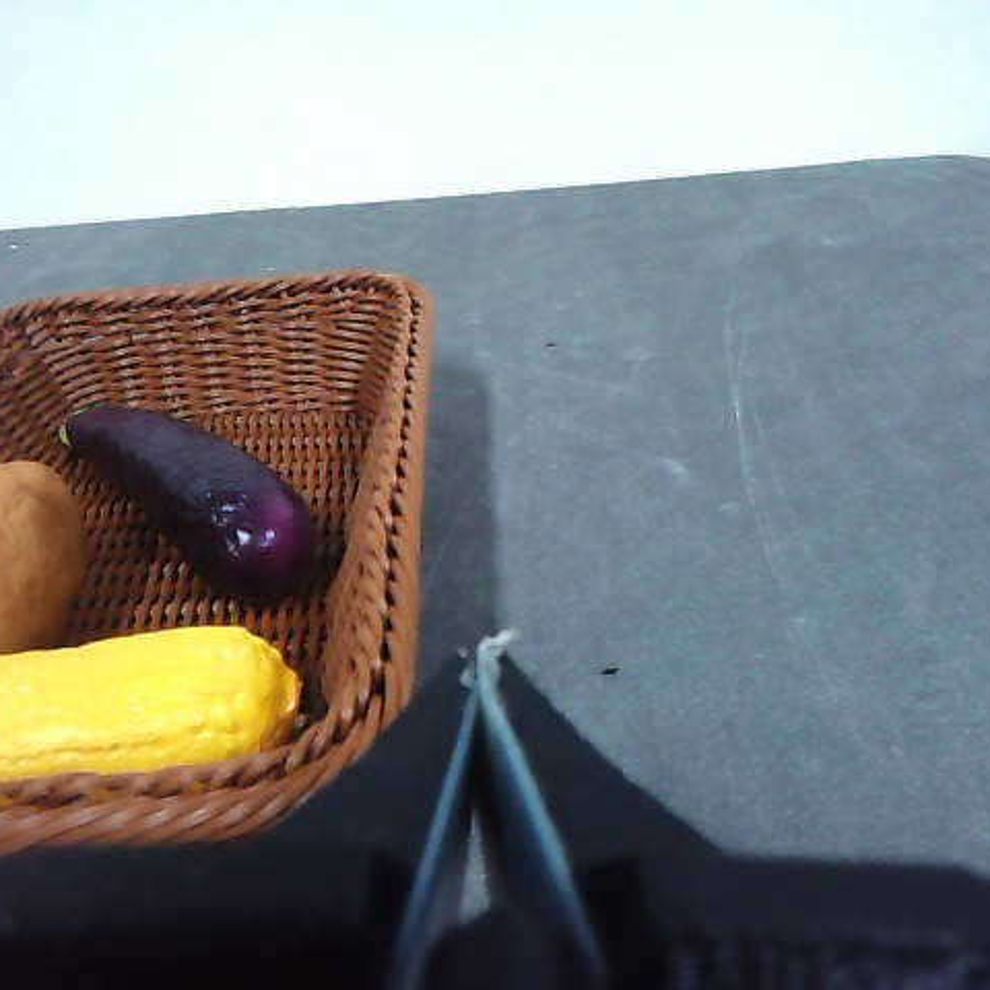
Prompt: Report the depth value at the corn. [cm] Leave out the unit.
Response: 21.7

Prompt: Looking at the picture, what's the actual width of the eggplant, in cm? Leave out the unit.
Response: 3.8

